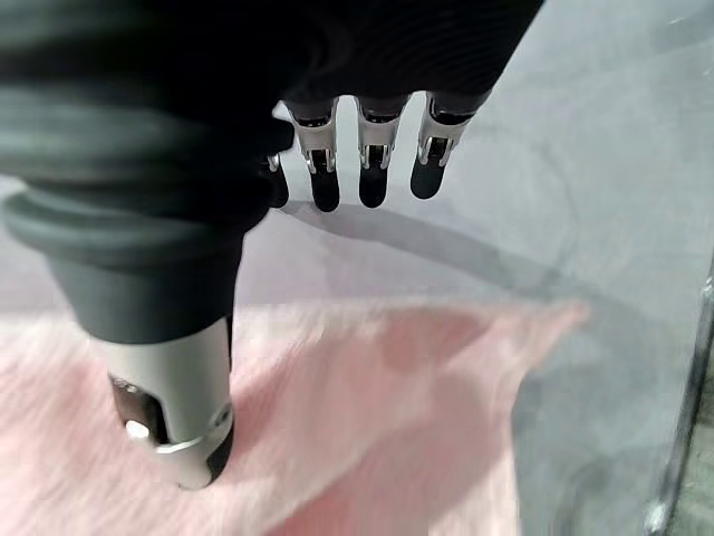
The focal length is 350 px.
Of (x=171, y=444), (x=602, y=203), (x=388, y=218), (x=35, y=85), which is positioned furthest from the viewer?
(x=602, y=203)

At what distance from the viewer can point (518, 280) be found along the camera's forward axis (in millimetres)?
281

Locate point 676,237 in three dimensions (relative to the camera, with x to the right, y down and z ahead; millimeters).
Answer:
(386, -54, 399)

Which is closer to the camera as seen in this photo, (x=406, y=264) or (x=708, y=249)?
(x=406, y=264)

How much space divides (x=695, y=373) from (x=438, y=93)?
0.67 m

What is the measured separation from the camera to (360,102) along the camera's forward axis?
0.383 ft

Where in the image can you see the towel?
[368,413]

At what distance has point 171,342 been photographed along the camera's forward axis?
0.07 meters

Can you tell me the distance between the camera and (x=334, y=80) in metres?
0.08

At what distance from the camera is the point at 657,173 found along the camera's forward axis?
1.157 ft

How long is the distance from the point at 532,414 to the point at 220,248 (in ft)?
1.17

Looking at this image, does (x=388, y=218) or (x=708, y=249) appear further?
(x=708, y=249)

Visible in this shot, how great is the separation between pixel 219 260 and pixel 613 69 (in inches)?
14.86

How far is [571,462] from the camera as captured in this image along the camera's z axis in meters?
0.38

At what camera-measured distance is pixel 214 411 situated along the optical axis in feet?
0.28

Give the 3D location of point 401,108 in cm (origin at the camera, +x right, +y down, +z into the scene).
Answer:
(2.2, -6.2, 12.4)

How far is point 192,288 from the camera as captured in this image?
0.214 ft
